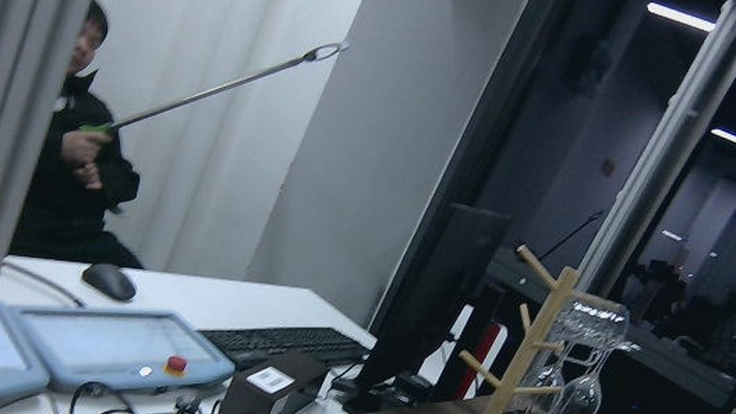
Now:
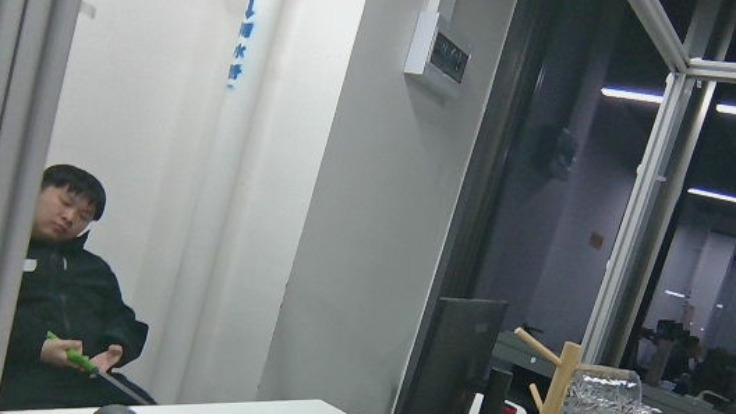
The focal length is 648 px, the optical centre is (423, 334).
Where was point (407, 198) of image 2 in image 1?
[425, 93]
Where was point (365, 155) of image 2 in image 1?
[389, 39]
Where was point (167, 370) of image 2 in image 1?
[159, 235]
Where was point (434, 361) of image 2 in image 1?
[429, 272]
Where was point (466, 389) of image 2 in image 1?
[456, 300]
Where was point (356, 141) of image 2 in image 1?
[380, 22]
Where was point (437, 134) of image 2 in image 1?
[466, 28]
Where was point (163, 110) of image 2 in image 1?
out of view
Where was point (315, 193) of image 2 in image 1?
[331, 72]
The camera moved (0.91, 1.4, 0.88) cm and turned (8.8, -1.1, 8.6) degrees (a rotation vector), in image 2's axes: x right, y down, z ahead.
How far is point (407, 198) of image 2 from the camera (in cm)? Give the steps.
In image 1: (425, 93)
Lens distortion: small
Corrected for the turn = (425, 93) rotated by (-8.8, 1.1, -8.6) degrees = (410, 202)
Parallax in y = 202 − 198 = 4 px, too small to triangulate
Depth by eye ≈ 274.0 cm
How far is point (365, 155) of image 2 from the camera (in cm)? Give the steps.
In image 1: (389, 39)
Lens distortion: small
Corrected for the turn = (389, 39) rotated by (-8.8, 1.1, -8.6) degrees = (369, 159)
Parallax in x = 369 − 365 = 4 px, too small to triangulate
Depth by eye ≈ 244.9 cm
